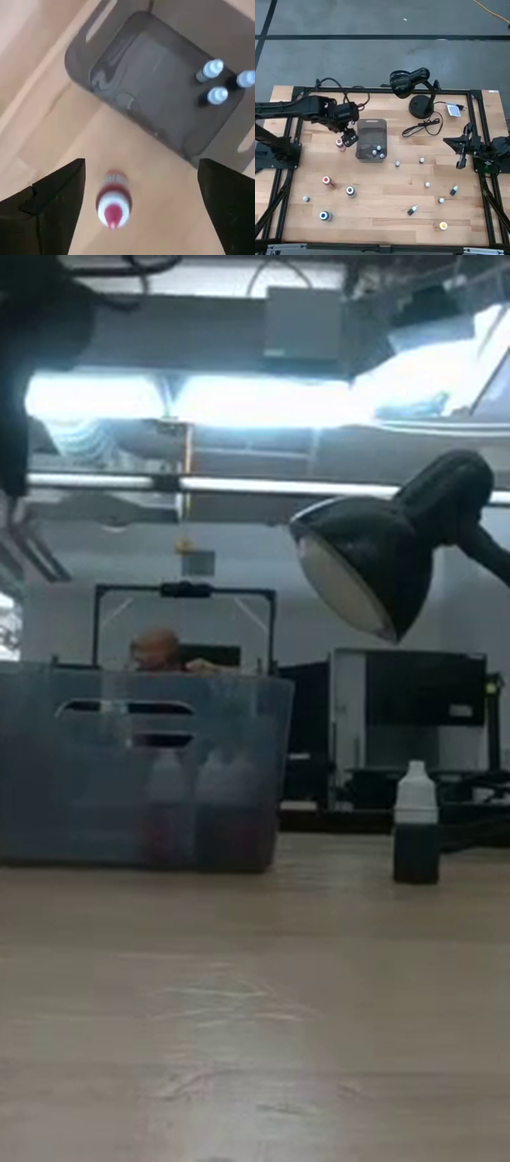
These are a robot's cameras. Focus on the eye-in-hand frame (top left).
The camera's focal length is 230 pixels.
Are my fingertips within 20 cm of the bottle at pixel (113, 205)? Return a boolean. true
